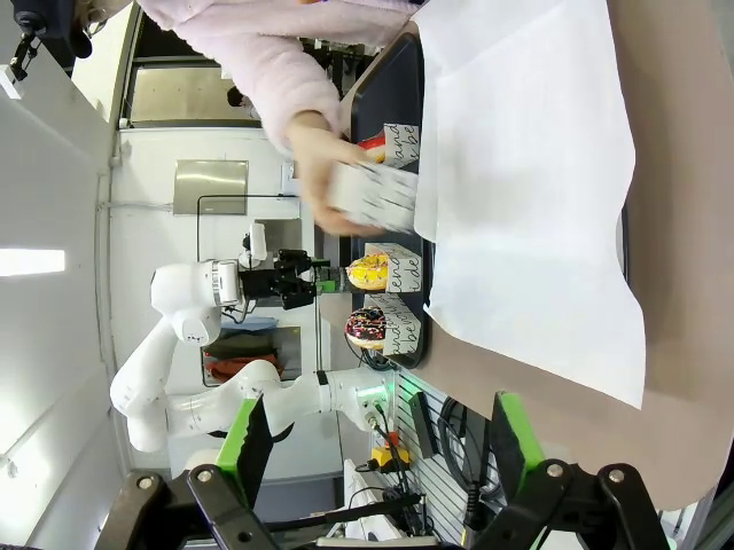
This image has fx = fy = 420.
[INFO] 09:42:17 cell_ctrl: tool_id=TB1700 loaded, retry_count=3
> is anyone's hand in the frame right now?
Yes, a person's hand is reaching in over the tray.
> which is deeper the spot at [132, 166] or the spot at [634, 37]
spot at [132, 166]
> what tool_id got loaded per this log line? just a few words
Tool ID TB1700
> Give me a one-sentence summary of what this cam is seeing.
A sideways view of a table with a big sheet of white paper and a black tray of decorated donuts in printed wrappers, a person's hand holding one of the wrappers, and a white robot arm in the background.
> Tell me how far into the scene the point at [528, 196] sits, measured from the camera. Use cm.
34.5
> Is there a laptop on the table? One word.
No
